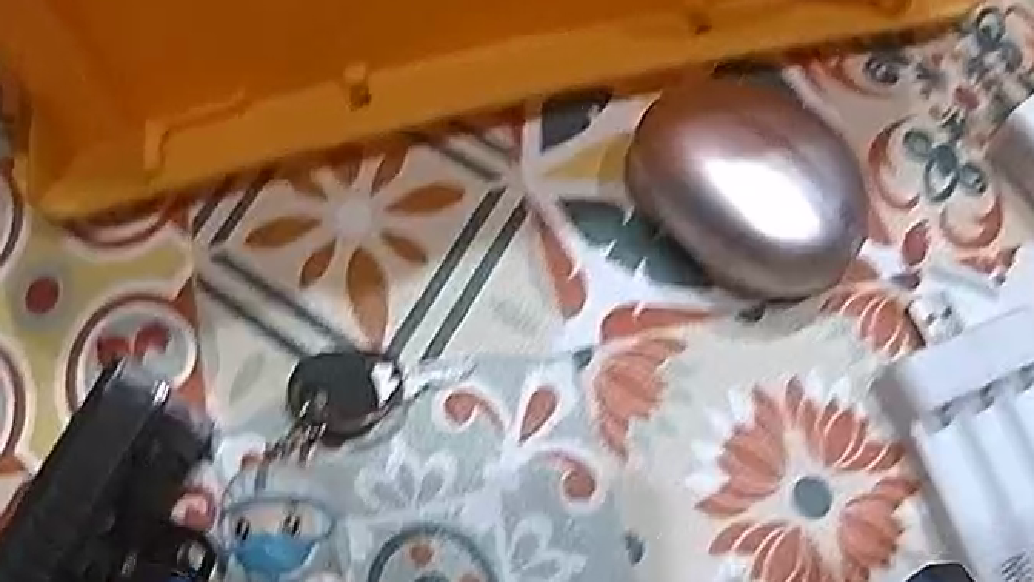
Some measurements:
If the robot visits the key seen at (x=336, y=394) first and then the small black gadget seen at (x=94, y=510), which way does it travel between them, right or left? left
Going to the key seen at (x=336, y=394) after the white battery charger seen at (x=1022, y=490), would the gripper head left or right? left
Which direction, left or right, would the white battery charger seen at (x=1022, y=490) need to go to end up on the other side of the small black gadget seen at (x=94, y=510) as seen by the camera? left
